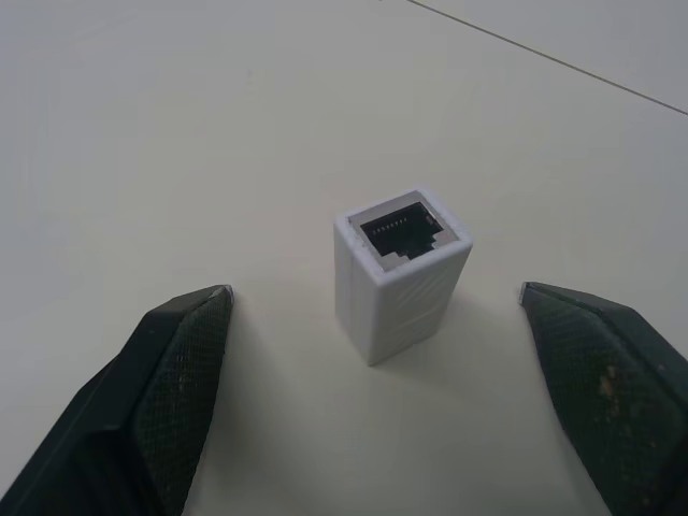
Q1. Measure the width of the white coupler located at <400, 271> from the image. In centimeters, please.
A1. 3.1

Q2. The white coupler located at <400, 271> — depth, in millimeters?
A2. 72

